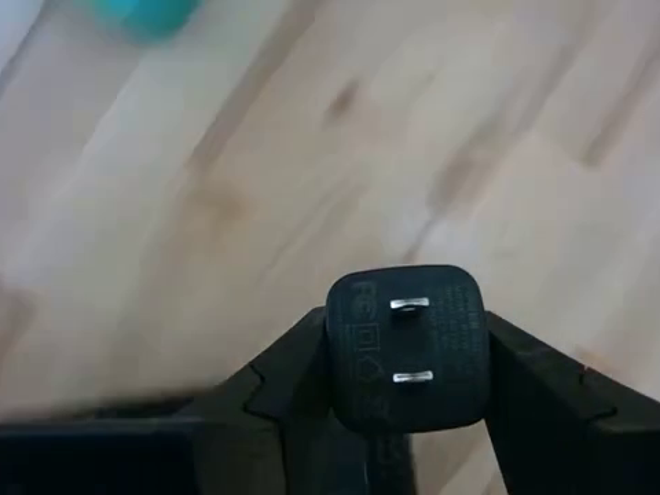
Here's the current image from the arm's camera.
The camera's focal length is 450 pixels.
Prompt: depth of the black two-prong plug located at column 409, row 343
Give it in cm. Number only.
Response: 8

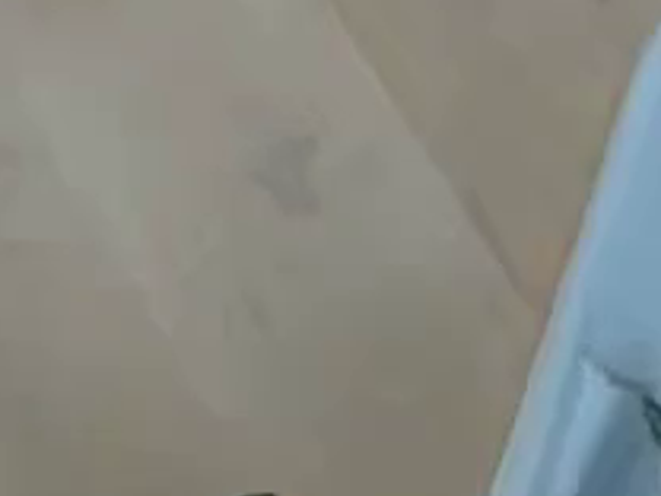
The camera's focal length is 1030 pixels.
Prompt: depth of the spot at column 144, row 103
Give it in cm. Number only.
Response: 15

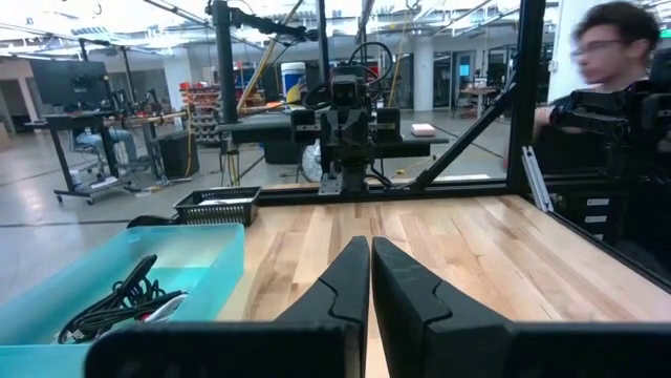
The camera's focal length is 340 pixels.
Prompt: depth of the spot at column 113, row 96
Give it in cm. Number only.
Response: 353

